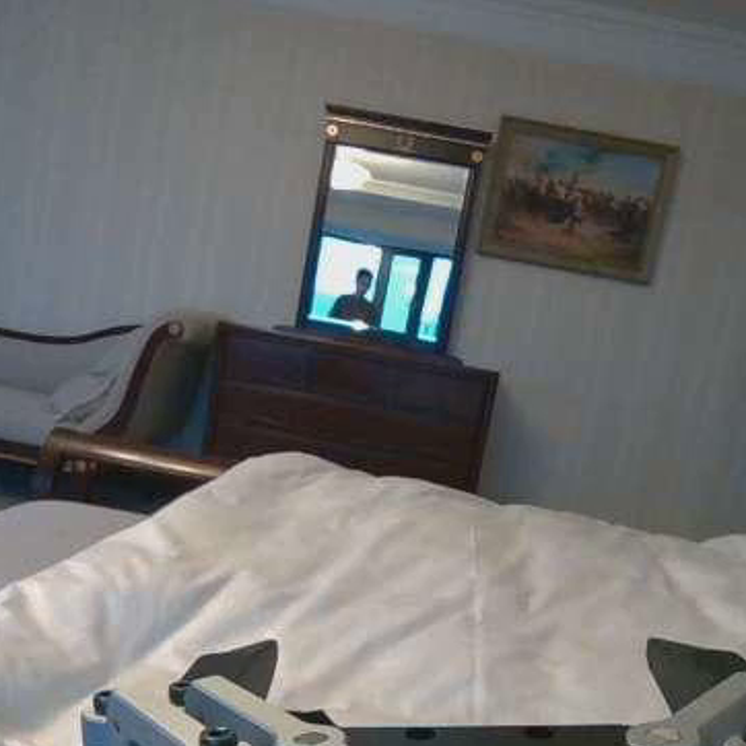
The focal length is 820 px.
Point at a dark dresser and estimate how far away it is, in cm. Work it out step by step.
Position in the image: (367, 407)
Edge pixels: (211, 388), (487, 424)
Span in pixels = √((487 − 211)² + (424 − 388)²) = 278 px
True span ≈ 113.9 cm
Distance = focal length × true span / span in pixels = 820 × 113.9 / 278 = 336.0 cm
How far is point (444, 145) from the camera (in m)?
3.598
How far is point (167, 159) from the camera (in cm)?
367.8
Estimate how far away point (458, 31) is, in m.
3.557
